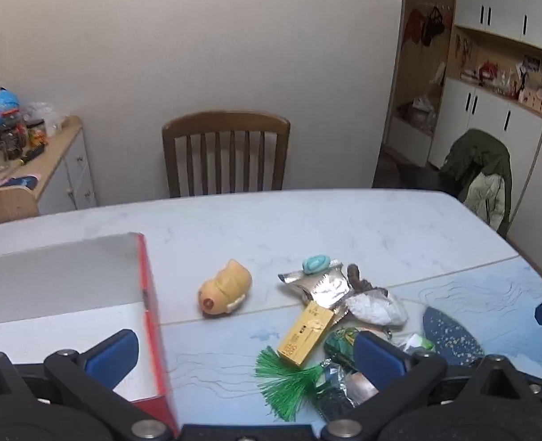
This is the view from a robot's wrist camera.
Is the cluttered sideboard @ [33, 175] further back in the scene than the wooden chair @ [226, 155]?
No.
Which of the spot at [300, 22] and the point @ [226, 288] is at the greater distance from the camera?
The spot at [300, 22].
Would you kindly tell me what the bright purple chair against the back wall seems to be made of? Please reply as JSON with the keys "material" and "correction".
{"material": "wood", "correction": "The chair against the back wall is brown, not purple."}
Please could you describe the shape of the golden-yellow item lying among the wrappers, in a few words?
A long rectangular block
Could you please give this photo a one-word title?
Tabletop
I want to know how far the yellow carton @ [305, 334] is from the camera. No need to be exact.
346 mm.
